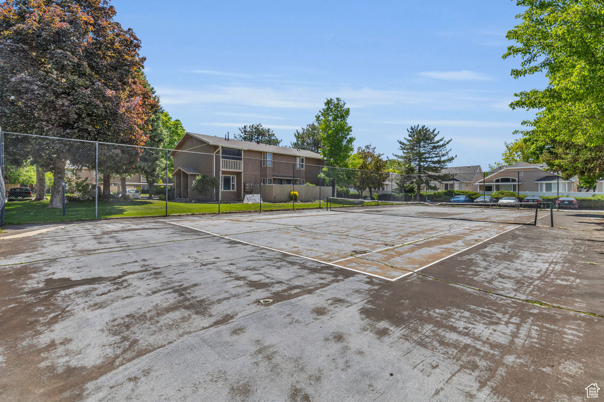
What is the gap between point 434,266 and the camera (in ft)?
17.4

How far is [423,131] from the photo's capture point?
135 feet

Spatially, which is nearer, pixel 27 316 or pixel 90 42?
pixel 27 316

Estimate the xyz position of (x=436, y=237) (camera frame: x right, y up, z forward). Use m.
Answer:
(4.07, -1.12, 8.54)

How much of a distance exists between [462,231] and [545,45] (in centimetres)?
848

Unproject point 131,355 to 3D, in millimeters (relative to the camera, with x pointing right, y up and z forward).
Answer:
(-1448, -1309, 2391)

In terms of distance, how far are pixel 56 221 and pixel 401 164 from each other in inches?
1591

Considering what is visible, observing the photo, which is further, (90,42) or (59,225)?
(90,42)

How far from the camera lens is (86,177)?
661 inches

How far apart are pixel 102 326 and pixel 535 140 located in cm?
1785

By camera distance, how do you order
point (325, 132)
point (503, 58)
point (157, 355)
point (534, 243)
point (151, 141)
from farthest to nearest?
point (325, 132) → point (151, 141) → point (503, 58) → point (534, 243) → point (157, 355)

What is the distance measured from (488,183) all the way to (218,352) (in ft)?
170

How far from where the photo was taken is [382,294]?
3.83 metres

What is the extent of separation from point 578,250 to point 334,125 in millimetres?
28010

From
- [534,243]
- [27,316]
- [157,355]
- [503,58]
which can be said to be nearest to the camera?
[157,355]

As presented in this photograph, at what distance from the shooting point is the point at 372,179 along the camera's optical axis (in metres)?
31.5

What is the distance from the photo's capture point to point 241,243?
728 centimetres

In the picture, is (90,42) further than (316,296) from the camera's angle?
Yes

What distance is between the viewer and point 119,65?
1636 centimetres

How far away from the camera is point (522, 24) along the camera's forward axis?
11977 mm

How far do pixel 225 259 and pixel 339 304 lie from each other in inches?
117

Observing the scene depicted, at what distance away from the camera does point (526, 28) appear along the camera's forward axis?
11.8m

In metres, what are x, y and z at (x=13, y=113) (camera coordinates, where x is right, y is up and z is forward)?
(-14.88, 4.52, 14.57)
